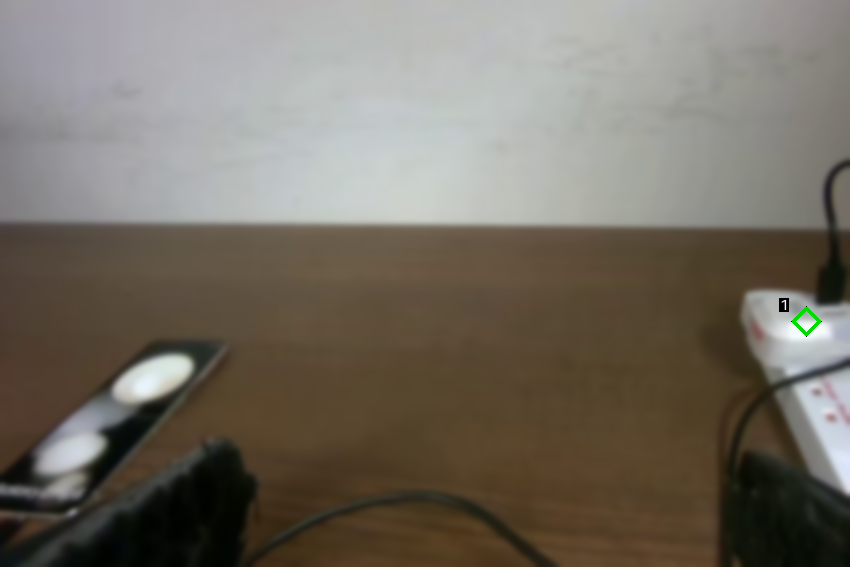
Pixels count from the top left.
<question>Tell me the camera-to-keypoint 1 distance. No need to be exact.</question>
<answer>329 millimetres</answer>
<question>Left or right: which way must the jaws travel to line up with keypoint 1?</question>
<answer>Right</answer>
